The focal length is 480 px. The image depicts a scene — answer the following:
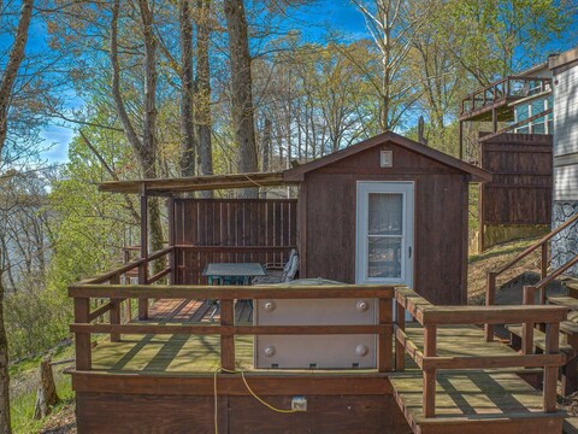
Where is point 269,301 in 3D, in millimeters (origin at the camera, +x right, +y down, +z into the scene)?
(-178, 760, 4296)

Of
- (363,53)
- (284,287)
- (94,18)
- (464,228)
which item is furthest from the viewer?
(363,53)

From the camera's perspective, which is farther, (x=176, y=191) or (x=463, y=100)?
(x=463, y=100)

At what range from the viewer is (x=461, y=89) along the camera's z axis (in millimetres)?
21317

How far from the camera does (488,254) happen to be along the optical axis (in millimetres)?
12990

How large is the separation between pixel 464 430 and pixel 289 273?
3831mm

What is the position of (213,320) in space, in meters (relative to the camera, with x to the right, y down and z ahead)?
(-1.06, 1.45, 6.75)

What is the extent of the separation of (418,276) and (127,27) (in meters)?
11.6

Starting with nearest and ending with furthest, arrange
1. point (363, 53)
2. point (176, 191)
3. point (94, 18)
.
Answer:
point (176, 191) → point (94, 18) → point (363, 53)

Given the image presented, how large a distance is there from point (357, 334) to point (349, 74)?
54.1 feet

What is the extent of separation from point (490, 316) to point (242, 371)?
2146 millimetres

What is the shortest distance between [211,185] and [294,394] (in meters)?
3.98

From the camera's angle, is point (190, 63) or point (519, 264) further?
point (190, 63)

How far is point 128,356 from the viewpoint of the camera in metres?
4.86

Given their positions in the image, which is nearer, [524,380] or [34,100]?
[524,380]

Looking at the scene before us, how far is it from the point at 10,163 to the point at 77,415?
20.4 feet

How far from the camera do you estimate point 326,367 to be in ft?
14.5

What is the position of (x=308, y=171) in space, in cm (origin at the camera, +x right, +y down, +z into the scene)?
(27, -61, 653)

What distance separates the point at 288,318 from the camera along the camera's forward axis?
14.2 feet

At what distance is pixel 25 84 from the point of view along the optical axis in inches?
319

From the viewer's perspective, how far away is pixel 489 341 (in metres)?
5.35

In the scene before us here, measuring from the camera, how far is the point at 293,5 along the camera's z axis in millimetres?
11657

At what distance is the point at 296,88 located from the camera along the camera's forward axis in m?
22.6
